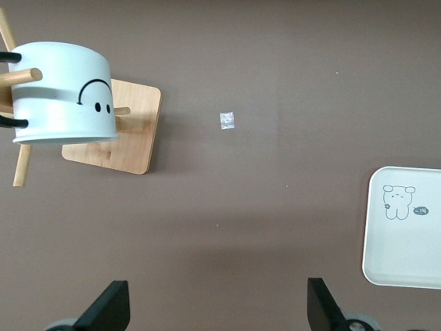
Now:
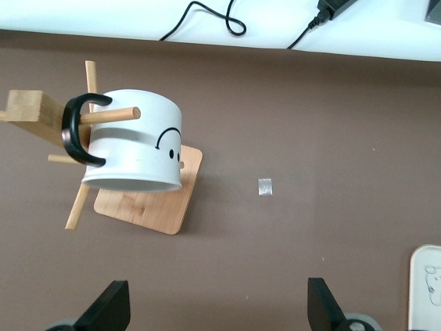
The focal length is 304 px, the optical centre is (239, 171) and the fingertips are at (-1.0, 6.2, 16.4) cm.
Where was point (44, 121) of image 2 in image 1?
out of view
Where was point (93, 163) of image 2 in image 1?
[16, 126]
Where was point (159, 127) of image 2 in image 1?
[78, 82]
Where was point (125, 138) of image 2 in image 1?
[43, 97]
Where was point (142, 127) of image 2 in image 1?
[59, 83]
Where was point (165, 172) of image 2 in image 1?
[94, 126]
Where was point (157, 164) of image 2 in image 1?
[83, 120]
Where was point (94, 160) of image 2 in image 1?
[15, 123]
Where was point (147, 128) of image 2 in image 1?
[65, 84]
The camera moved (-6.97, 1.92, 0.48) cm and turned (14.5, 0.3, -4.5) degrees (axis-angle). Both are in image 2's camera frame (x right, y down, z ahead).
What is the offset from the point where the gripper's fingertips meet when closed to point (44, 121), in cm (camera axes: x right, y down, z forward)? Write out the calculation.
Same point in image 1: out of view, so can't triangulate
Depth ≈ 23.8 cm
Right of the camera ≈ -15.4 cm
Down from the camera ≈ -4.0 cm
From the fingertips = (right, down, depth) − fingertips = (-15.4, -4.0, 23.8) − (-1.0, 6.2, 16.4) = (-14.4, -10.2, 7.4) cm
Between the fingers? no
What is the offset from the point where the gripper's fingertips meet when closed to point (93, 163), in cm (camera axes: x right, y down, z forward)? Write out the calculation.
Same point in image 1: (16, 126)
Lens distortion: small
Without the rotation = (16, 126) rotated by (-14.5, -0.3, 4.5) degrees = (17, 186)
Shift in x = 17 − 93 = -76 px
Pixels from centre = 17 − 239 = -222 px
Depth = (focal length × move right − pixels from centre × move ahead) ÷ shift = (304 × (-6.97) − (-222) × 0.48) ÷ (-76) = (-2118.88 − (-106.56)) ÷ (-76) = -2012.32 ÷ (-76) = 26.5 cm
Right of the camera = (x − centre x) × depth ÷ focal length = (93 − 239) × 26.5 ÷ 304 = -12.7 cm
Down from the camera = (y − centre y) × depth ÷ focal length = (163 − 171) × 26.5 ÷ 304 = -0.7 cm
From the fingertips = (right, down, depth) − fingertips = (-12.7, -0.7, 26.5) − (-1.0, 6.2, 16.4) = (-11.7, -6.9, 10.1) cm
Between the fingers? no
